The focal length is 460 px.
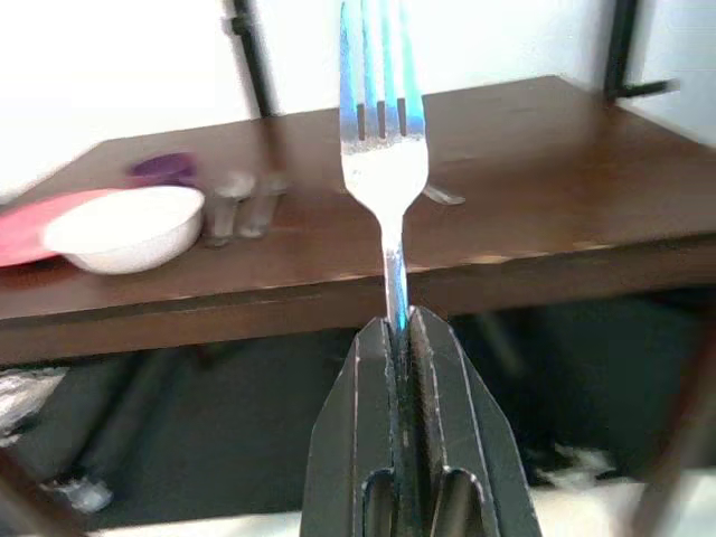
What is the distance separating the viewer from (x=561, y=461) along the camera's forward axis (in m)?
0.82

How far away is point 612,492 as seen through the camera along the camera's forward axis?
0.83 meters

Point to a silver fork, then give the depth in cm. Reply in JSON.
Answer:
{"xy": [385, 147], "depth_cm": 12.7}

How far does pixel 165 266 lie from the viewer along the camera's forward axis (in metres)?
0.48

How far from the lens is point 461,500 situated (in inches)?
2.54

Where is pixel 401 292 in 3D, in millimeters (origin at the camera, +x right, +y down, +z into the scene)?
(10, 7, 112)

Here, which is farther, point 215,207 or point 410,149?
point 215,207

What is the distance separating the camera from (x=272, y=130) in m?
0.88

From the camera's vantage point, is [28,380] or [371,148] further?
[28,380]

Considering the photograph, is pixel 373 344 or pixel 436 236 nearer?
pixel 373 344

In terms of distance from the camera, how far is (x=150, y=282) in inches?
18.11

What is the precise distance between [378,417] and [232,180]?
64.7 cm

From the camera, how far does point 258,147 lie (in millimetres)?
811

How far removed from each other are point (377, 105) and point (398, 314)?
0.06 metres

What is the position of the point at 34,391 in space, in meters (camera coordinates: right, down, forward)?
(-0.867, 0.334, 1.204)

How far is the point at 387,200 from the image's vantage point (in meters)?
0.13

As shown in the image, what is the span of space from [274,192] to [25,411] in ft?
3.34
